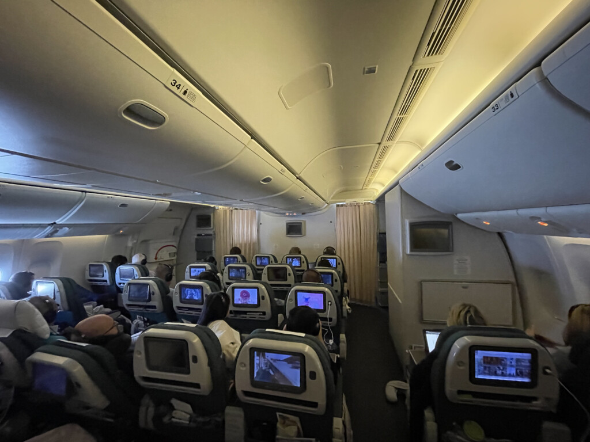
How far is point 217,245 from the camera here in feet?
29.9

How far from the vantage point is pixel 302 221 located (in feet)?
28.3

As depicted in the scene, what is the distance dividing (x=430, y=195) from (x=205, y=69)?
295 cm

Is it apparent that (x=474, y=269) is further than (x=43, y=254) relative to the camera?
No

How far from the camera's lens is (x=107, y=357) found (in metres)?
1.94

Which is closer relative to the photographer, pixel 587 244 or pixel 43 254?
pixel 587 244

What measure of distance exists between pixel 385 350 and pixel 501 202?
3.75 meters

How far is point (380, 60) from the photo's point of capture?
3.93 ft

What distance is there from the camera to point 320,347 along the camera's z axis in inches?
66.1

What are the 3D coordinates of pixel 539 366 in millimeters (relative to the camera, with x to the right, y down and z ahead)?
(1550, 928, 1546)

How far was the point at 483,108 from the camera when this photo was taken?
124 cm

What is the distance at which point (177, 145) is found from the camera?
4.61 feet

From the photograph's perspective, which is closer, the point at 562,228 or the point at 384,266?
the point at 562,228

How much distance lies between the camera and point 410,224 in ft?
12.4

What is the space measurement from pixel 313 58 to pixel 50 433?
9.89 feet

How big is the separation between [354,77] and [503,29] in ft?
2.21

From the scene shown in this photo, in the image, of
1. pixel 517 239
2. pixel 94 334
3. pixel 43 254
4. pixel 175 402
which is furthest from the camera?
pixel 43 254

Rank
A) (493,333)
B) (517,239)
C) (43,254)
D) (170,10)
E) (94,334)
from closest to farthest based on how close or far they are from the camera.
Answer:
(170,10) → (493,333) → (94,334) → (517,239) → (43,254)

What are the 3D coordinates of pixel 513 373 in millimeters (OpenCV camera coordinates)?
(1435, 1004, 1597)

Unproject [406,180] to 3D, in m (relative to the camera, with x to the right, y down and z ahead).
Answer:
(1.50, -0.55, 3.28)

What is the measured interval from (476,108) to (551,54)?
0.50 metres

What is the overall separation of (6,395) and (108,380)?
3.84 feet

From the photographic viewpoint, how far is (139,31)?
2.42ft
